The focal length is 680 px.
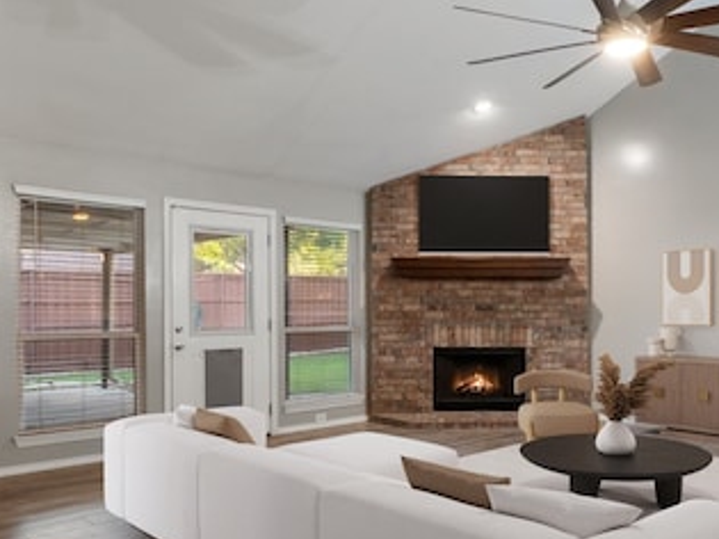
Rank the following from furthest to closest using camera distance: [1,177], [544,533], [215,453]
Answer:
[1,177] → [215,453] → [544,533]

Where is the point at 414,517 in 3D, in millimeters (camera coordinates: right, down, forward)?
(170, 742, 2002)

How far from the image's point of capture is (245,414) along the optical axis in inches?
180

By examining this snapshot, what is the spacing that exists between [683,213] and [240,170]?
4.20 meters

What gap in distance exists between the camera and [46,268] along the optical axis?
18.6 ft

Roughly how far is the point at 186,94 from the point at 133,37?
73 centimetres

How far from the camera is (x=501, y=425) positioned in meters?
6.61

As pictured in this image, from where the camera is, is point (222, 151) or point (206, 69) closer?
point (206, 69)

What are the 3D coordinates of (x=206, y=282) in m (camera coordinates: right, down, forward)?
(-1.31, 0.13, 6.39)

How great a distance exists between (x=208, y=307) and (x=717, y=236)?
4.72m

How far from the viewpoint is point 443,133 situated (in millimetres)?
6517

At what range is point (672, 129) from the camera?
250 inches

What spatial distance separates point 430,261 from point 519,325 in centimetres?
117

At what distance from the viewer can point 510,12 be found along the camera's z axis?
16.1 ft

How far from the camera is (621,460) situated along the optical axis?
3.41 metres

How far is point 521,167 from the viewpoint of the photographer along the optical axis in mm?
7121

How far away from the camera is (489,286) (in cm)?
709

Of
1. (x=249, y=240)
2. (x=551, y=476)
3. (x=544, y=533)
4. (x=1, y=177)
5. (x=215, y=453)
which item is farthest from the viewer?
(x=249, y=240)

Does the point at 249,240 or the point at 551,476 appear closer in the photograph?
the point at 551,476

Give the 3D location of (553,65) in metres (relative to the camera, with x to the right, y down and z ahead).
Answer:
(1.73, -1.79, 5.88)

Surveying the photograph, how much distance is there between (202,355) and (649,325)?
13.9 ft

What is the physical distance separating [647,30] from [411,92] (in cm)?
285

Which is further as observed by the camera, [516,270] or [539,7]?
[516,270]
